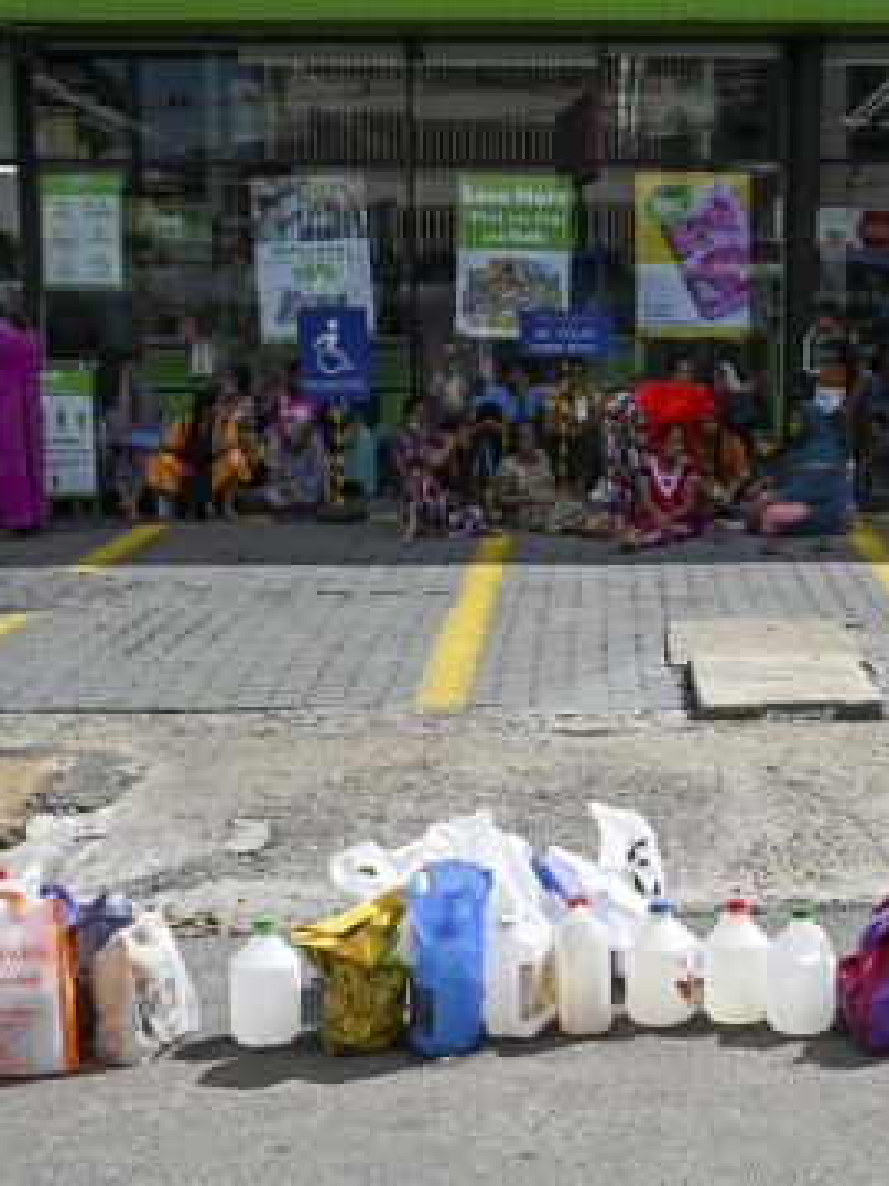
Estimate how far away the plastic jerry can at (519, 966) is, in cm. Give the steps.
Edges: (519, 909), (519, 1038)
True size ≈ 35.8 cm
Apparent size = 1038 − 909 = 129 px
Focal length ≈ 2150 px
Distance from the camera = focal length × true size / apparent size = 2150 × 35.8 / 129 = 596.7 cm
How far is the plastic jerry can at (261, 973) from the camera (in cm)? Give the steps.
Edges: (265, 915), (265, 1047)
True size ≈ 36.7 cm
Apparent size = 1047 − 915 = 132 px
Distance from the camera = focal length × true size / apparent size = 2150 × 36.7 / 132 = 597.8 cm
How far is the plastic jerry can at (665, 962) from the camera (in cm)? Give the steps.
Edges: (661, 896), (658, 1028)
True size ≈ 37.3 cm
Apparent size = √((661 − 658)² + (1028 − 896)²) = 132 px
Distance from the camera = focal length × true size / apparent size = 2150 × 37.3 / 132 = 607.5 cm
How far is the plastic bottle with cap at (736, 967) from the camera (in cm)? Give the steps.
Edges: (736, 894), (734, 1025)
True size ≈ 37.0 cm
Apparent size = √((736 − 734)² + (1025 − 894)²) = 131 px
Distance from the camera = focal length × true size / apparent size = 2150 × 37.0 / 131 = 607.3 cm
